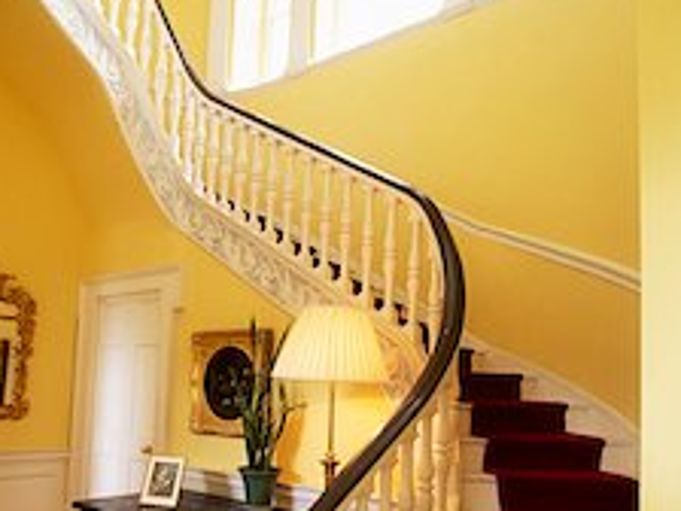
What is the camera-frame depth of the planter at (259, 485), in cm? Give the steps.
Edges: (259, 467), (259, 510)
Real span across the line of sight ~ 20.3 cm
Span in pixels = 510 - 467 = 43 px
Focal length ~ 590 px
Depth = focal length * real span / span in pixels = 590 * 20.3 / 43 = 278.5 cm
